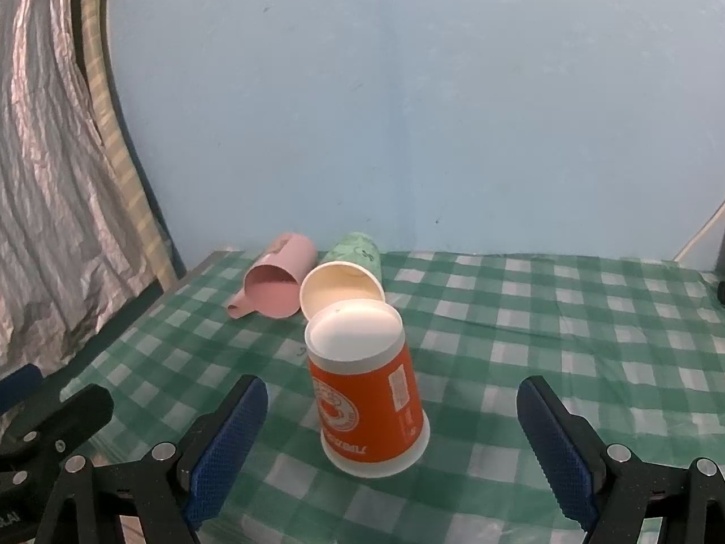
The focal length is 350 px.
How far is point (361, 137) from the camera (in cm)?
44.2
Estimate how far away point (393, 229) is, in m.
0.508
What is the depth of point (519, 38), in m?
0.322
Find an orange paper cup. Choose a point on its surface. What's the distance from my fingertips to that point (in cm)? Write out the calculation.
Where the fingertips would meet: at (397, 387), depth ≈ 12.9 cm
Orange paper cup: at (374, 422), depth ≈ 20.6 cm
Forward = object depth - fingertip depth = 20.6 - 12.9 = 7.7 cm
Right of the fingertips ≈ -1.4 cm
Down from the fingertips ≈ 4.5 cm
Distance = √(forward² + right² + down²) = √(7.7² + (-1.4)² + 4.5²) = 9.0 cm
